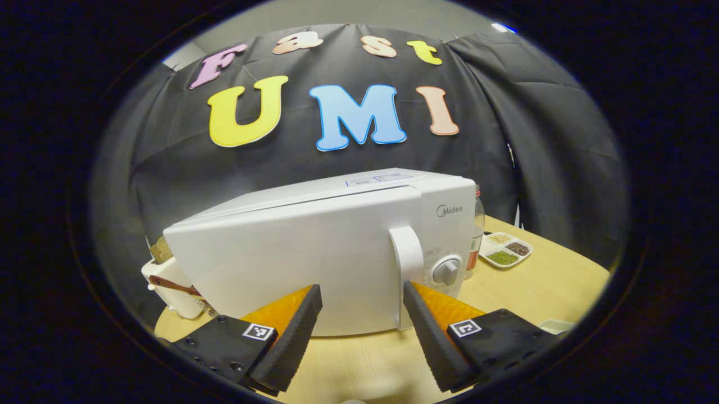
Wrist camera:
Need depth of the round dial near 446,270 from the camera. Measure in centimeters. About 19.8 cm
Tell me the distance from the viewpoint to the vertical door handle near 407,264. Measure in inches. About 5.6 in
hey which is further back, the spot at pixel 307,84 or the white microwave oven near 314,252 The spot at pixel 307,84
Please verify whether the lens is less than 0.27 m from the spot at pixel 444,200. Yes
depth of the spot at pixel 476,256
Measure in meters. About 0.325 m
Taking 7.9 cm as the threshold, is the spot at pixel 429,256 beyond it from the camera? Yes
